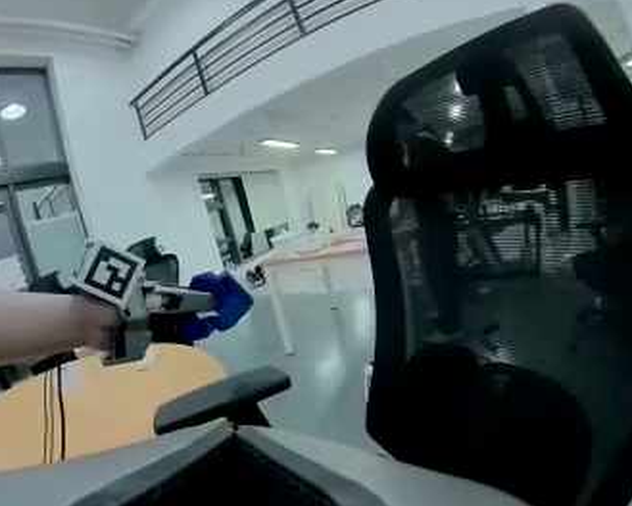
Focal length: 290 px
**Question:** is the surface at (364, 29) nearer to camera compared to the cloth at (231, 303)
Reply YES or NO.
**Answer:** NO.

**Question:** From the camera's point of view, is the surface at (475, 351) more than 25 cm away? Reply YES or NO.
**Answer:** YES.

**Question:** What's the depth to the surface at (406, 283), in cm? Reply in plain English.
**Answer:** The camera is separated from the surface at (406, 283) by 47.5 cm.

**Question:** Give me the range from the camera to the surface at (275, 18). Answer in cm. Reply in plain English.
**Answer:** The distance between the lens and the surface at (275, 18) is 299.0 cm.

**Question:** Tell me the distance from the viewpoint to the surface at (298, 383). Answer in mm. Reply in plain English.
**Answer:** Measured from the camera, the surface at (298, 383) is 1783 mm away.

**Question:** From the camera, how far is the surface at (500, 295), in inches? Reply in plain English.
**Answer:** The camera is separated from the surface at (500, 295) by 13.8 in.

